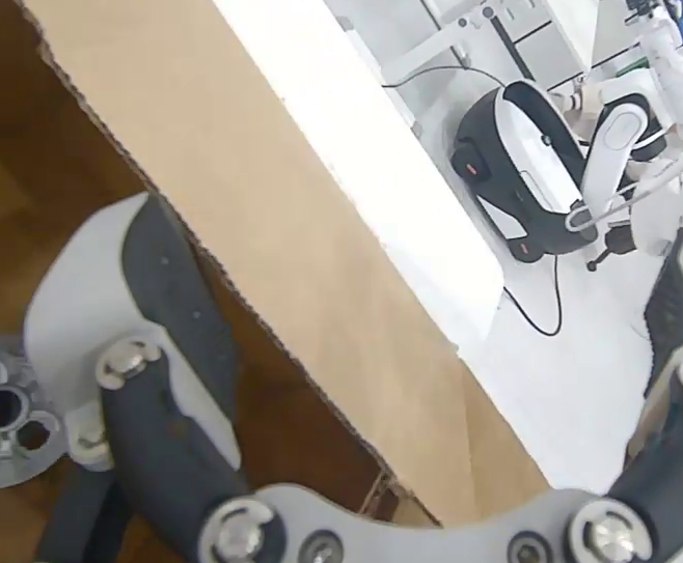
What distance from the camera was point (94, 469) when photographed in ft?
0.288

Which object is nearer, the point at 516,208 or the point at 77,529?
the point at 77,529

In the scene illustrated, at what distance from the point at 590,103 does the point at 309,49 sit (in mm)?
2081

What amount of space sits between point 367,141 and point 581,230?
1527 mm

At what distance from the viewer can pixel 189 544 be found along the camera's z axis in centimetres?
7.0

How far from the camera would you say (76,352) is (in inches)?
3.43

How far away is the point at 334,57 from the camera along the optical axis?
510 millimetres

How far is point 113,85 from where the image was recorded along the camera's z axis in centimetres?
13.3

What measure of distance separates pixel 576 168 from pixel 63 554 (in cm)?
210.3

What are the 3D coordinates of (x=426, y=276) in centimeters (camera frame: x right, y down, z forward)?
(9.1, -0.5, 53.0)

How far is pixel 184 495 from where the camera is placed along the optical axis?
73 mm

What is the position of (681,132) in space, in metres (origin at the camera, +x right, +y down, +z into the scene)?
(0.990, -0.428, 1.267)

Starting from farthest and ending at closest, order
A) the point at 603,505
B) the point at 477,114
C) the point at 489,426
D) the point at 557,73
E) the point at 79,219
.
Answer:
the point at 557,73
the point at 477,114
the point at 79,219
the point at 489,426
the point at 603,505

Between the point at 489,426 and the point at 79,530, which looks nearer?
the point at 79,530

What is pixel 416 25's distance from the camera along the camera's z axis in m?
1.984

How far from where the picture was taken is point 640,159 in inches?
67.32

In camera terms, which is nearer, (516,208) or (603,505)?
(603,505)

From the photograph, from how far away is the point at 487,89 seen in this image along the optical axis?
222.4 centimetres

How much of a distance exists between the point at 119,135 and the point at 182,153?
20 millimetres

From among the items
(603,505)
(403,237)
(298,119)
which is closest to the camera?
(603,505)

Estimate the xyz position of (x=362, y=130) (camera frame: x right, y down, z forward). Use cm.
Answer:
(2.2, -16.1, 51.7)

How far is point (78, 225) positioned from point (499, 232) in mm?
1840

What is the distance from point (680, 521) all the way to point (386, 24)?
2.062m
